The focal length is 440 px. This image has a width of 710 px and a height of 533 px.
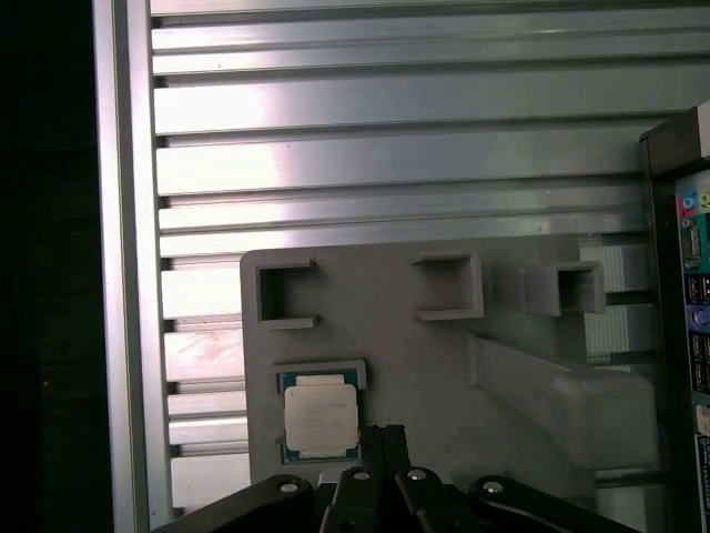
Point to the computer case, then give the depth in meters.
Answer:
(688, 255), 0.264 meters

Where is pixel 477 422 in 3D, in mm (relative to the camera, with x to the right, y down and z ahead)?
(78, 94, 276)

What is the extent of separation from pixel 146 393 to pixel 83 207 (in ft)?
3.340

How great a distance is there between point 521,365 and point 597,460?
0.197 ft

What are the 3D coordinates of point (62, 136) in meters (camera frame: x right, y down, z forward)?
(-0.736, -0.345, 1.100)

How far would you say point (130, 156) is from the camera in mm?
282

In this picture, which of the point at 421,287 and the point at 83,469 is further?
the point at 83,469

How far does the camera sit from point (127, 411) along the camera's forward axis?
0.277m

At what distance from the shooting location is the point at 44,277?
3.603 ft

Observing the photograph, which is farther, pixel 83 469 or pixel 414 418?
pixel 83 469

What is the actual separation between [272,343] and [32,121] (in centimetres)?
120.1

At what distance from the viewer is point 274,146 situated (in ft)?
0.931

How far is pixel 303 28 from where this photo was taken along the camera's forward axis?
0.940 ft

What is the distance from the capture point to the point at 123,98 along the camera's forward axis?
283 millimetres

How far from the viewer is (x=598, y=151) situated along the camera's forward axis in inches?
11.36

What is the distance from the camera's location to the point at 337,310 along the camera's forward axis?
0.276 metres

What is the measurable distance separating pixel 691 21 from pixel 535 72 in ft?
0.365
